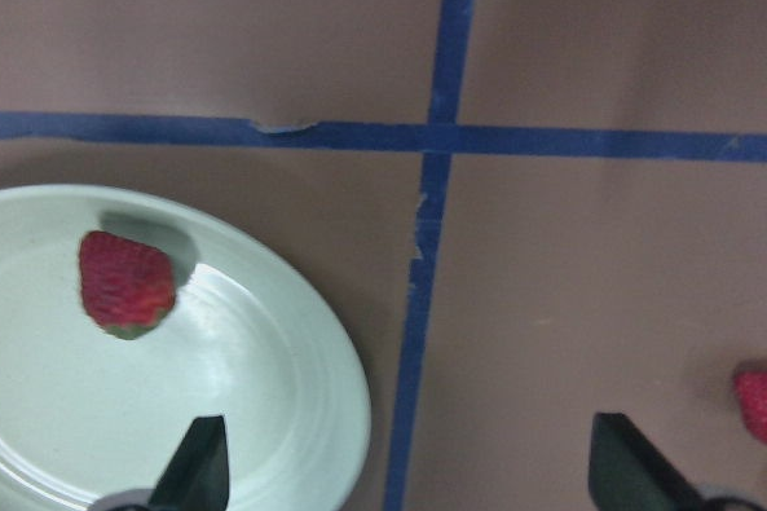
Prompt: My fingers vs the strawberry located at (127, 285): how far apart, left to right in inches?
Response: 3.5in to the left

Prompt: My fingers vs the plate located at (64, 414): how far apart, left to right in inches?
Response: 5.5in to the left

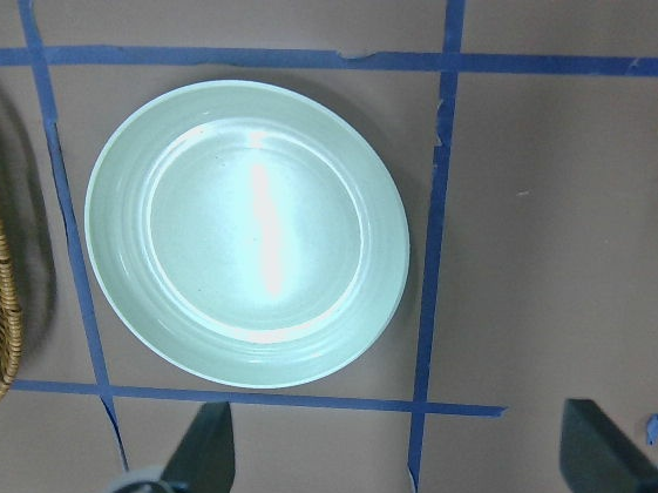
Prompt: My fingers vs the plate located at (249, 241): how far apart, left to right in inches?
Response: 3.3in to the left

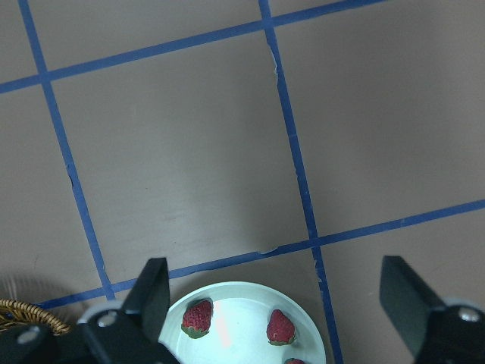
Prompt: My fingers vs the plate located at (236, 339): how far apart, left to right in inches?
Response: 1.2in to the left

